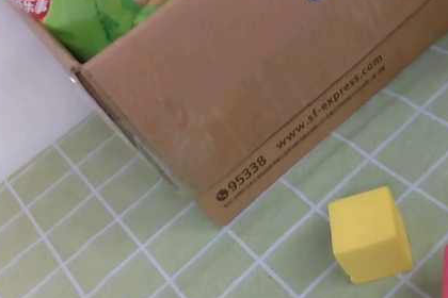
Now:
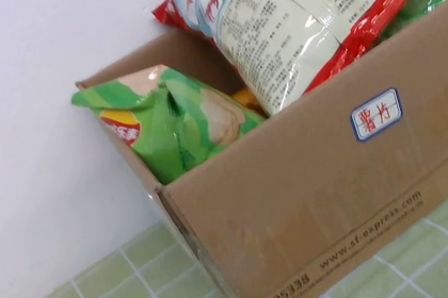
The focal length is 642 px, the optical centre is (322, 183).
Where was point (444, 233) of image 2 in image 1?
[406, 103]
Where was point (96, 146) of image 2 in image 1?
[9, 27]
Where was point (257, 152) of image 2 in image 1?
[184, 17]
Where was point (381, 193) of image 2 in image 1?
[335, 61]
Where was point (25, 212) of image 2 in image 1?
out of view
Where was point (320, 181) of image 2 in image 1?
[264, 50]
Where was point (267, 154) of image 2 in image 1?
[196, 19]
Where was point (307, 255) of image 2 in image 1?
[257, 137]
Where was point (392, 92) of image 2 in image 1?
out of view
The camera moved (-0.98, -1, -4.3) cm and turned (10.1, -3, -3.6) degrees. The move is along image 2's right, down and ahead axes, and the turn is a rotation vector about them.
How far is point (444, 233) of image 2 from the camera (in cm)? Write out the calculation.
Same point in image 1: (406, 103)
Lens distortion: small
Without the rotation = (406, 103) rotated by (-10.1, 3, 3.6) degrees = (441, 223)
Disparity in y = 223 - 233 = -10 px
Pixels from centre = 223 - 183 = 40 px
Depth = (focal length * move down - pixels from centre * move ahead) / disparity = (642 * (-1) - 40 * (-4.3)) / (-10) = (-642 - (-172)) / (-10) = -470 / (-10) = 47.0 cm
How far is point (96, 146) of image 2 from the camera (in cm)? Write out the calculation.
Same point in image 1: (9, 27)
Lens distortion: small
Without the rotation = (9, 27) rotated by (-10.1, 3, 3.6) degrees = (64, 128)
Disparity in x = 64 - 96 = -32 px
Pixels from centre = 64 - 322 = -258 px
Depth = (focal length * move right - pixels from centre * move ahead) / disparity = (642 * (-0.98) - (-258) * (-4.3)) / (-32) = (-629.16 - 1109.4) / (-32) = -1738.56 / (-32) = 54.3 cm
